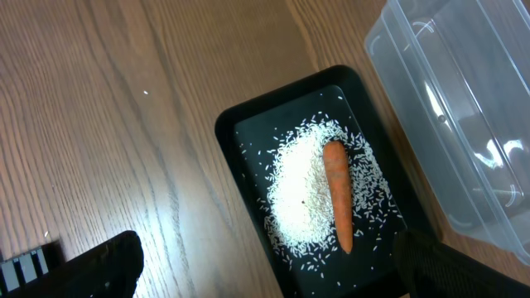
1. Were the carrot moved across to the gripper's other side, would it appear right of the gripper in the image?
no
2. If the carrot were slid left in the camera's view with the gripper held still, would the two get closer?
yes
